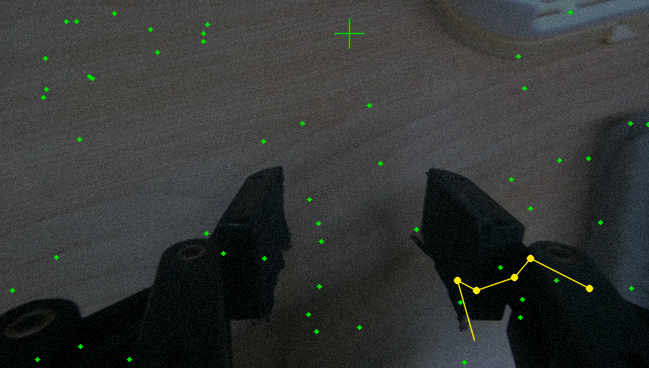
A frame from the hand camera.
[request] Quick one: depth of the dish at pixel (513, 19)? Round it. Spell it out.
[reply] five inches
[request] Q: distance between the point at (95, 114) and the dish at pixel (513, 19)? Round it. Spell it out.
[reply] seven inches
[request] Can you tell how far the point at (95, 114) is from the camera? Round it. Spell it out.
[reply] five inches
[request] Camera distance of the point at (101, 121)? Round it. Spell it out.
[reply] five inches
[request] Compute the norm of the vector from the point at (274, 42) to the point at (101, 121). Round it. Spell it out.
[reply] three inches
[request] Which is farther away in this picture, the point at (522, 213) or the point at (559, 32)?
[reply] the point at (559, 32)
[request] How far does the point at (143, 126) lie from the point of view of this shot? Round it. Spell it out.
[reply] five inches
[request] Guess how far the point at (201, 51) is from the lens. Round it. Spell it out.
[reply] six inches
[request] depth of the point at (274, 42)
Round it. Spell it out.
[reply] six inches
